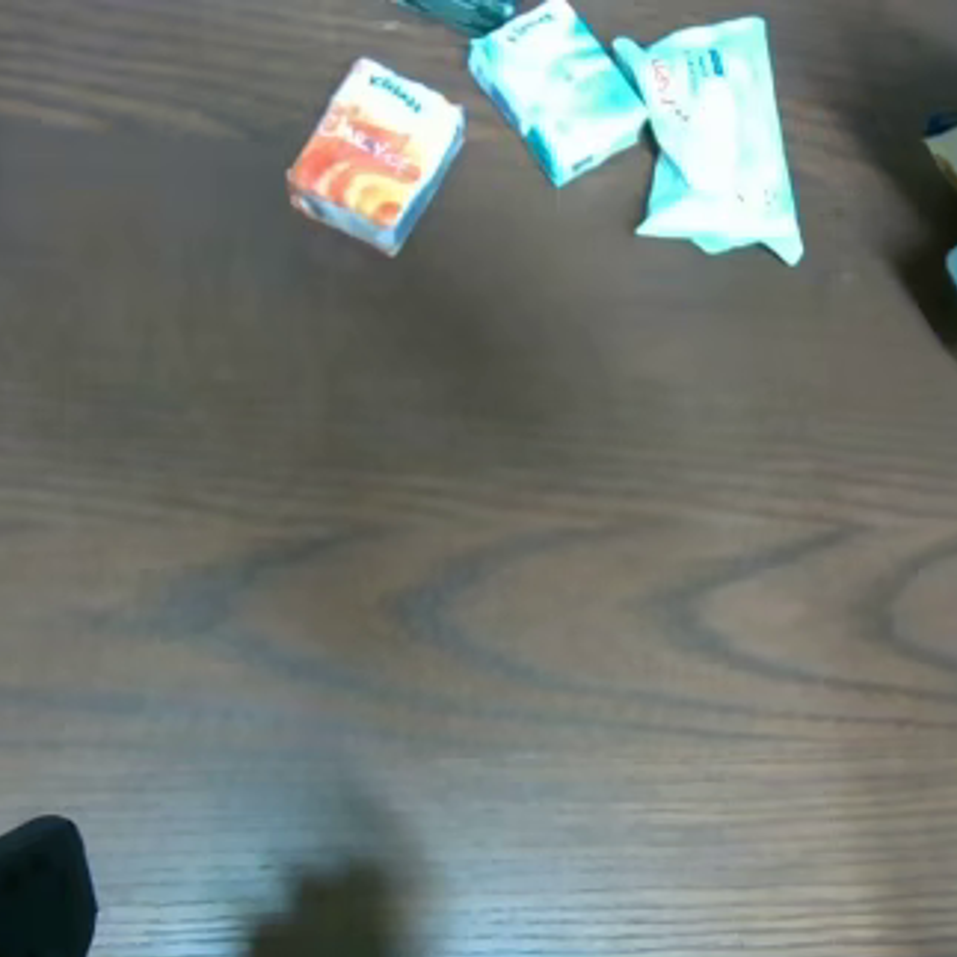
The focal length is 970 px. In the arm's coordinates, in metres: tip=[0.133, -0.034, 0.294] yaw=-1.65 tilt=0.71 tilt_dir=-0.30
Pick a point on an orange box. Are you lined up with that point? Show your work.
Orange box: at (392, 131)
Going straight down, the gripper lands at: (394, 793)
Gap right in the image ≈ -0.016 m
Gap up in the image ≈ 0.282 m
Image right, in the arm's axes = (cos(yaw), sin(yaw)) = (cos(-1.65), sin(-1.65)) = (-0.079, -0.997)
Image up, in the arm's axes = (-sin(yaw), cos(yaw)) = (0.997, -0.079)
Move = gap right × image right + gap up × image up = -0.016 × (-0.079, -0.997) + 0.282 × (0.997, -0.079) = (0.282, -0.006) m
New position = tip + move = (0.133, -0.034) + (0.282, -0.006) = (0.415, -0.040) m
Length of the move = √(0.282² + (-0.006)²) = 0.282 m
Lined up (within 0.02 m)? 0.282 ≥ 0.02, so no
